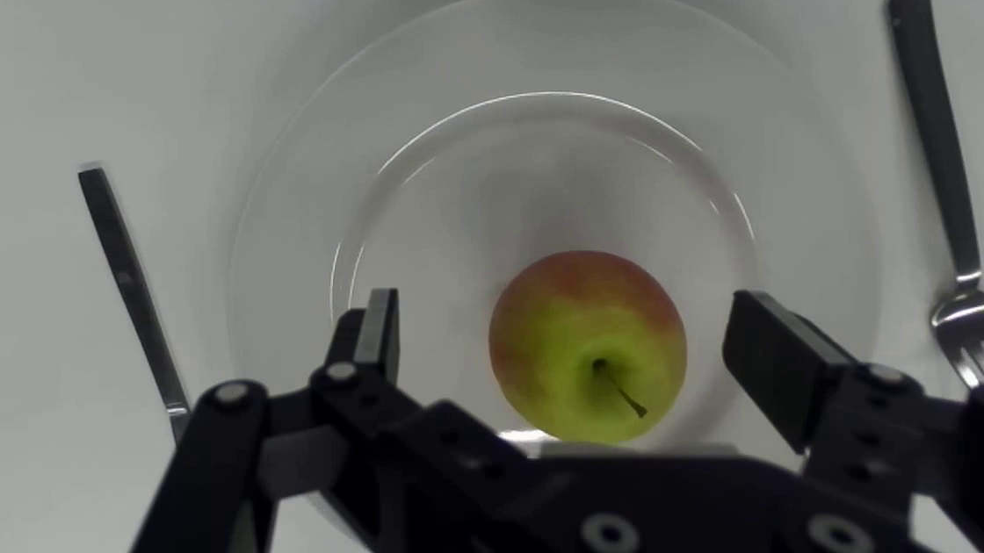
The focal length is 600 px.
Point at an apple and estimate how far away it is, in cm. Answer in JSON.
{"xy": [586, 351], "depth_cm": 18.9}
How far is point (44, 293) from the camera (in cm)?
26.6
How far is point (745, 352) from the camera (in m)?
0.147
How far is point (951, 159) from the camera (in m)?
0.240
